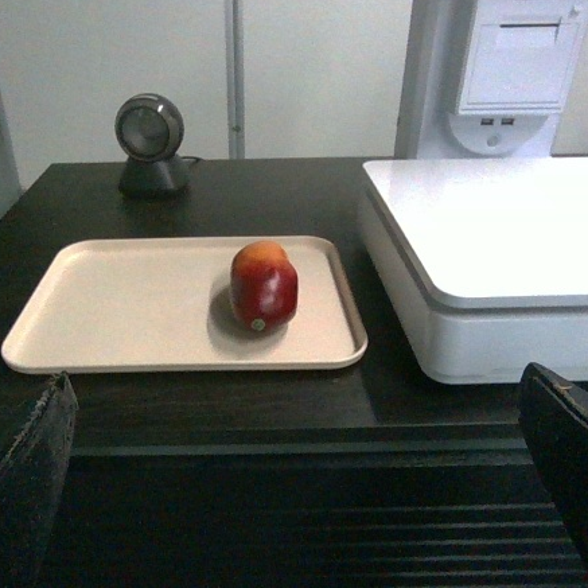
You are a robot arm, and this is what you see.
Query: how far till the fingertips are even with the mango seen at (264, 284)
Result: around 0.305 m
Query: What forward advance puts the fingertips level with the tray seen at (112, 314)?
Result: around 0.343 m
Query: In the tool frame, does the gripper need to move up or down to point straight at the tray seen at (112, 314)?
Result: down
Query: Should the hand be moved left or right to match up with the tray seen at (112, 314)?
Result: left
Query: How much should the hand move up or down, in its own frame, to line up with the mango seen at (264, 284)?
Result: down by 0.161 m
